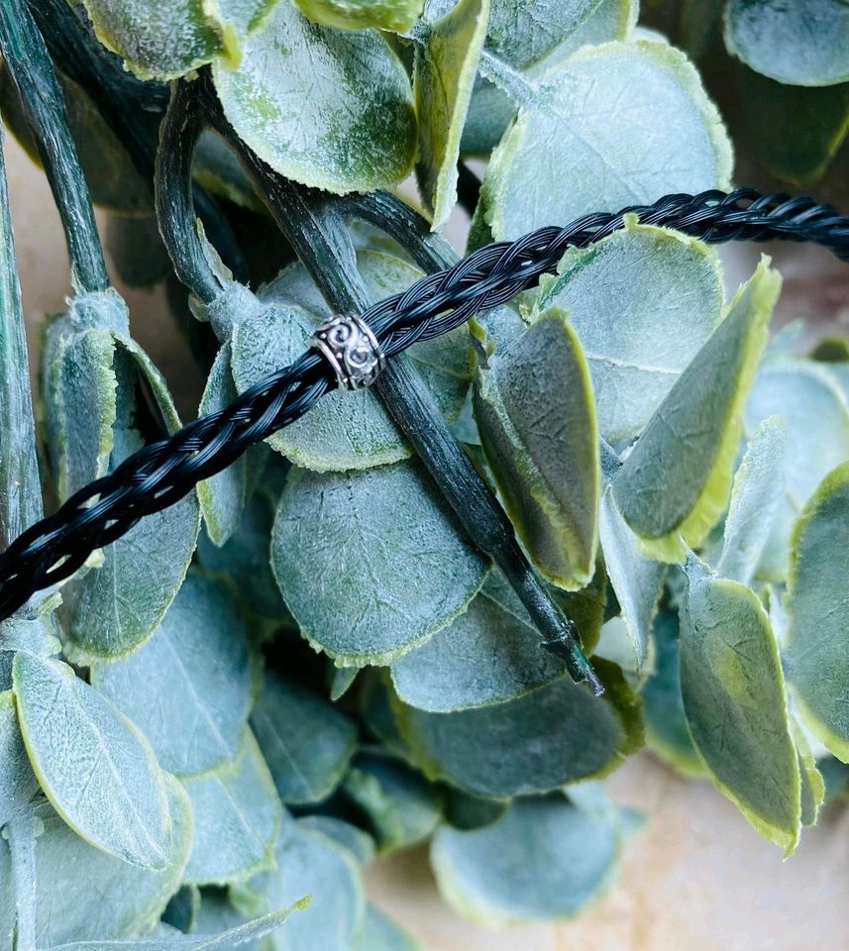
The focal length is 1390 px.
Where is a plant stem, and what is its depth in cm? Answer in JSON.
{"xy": [406, 391], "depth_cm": 16.8}
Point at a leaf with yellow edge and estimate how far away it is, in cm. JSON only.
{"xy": [698, 433], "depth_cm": 14.3}
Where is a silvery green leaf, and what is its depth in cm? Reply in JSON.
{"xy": [96, 451], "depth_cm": 16.5}
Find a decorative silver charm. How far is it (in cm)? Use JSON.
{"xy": [350, 350], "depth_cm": 15.6}
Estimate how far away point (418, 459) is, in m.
0.174
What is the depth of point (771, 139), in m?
0.227
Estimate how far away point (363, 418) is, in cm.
17.0
